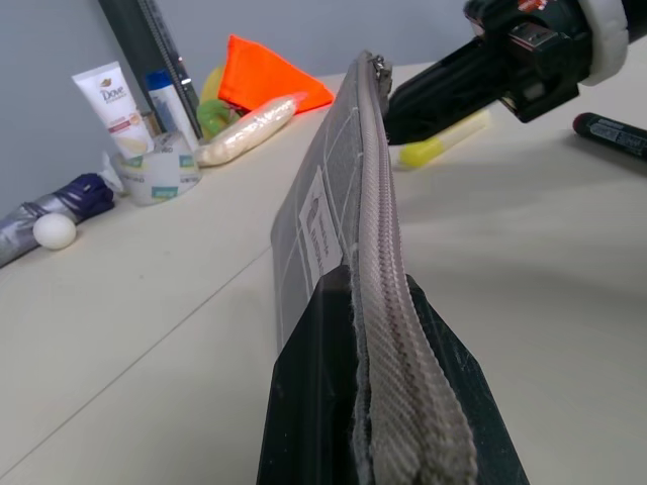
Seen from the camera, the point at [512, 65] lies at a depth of 20 centimeters.
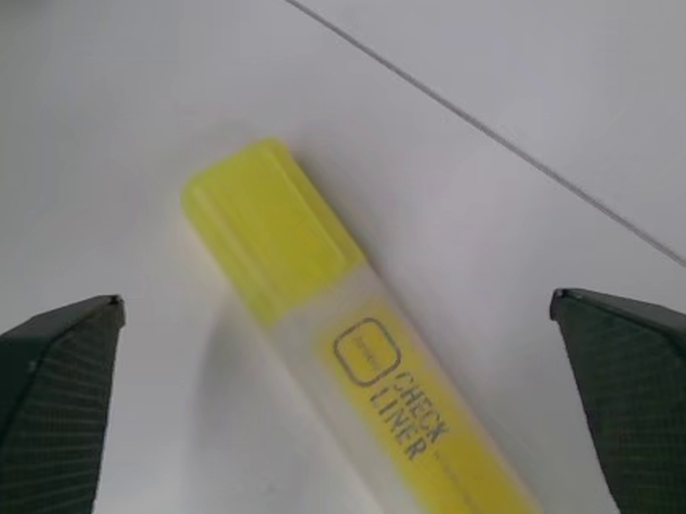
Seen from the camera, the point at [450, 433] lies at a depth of 13 centimeters.
